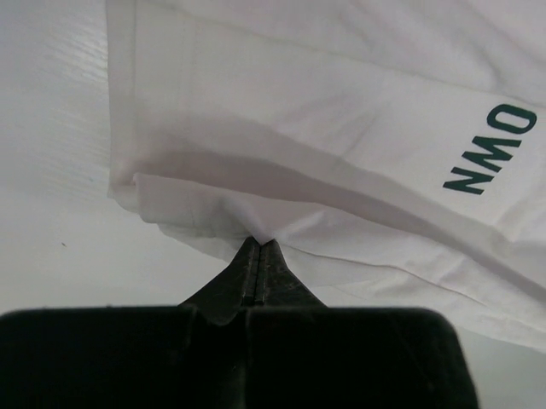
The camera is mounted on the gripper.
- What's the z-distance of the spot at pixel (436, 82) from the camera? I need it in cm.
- 15.3 centimetres
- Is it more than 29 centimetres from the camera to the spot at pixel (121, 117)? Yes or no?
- no
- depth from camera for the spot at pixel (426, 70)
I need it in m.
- 0.149 metres
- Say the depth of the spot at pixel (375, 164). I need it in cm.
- 17.8 centimetres
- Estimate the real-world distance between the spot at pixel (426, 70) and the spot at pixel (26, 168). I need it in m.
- 0.200 metres
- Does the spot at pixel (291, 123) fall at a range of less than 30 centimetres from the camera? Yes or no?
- yes
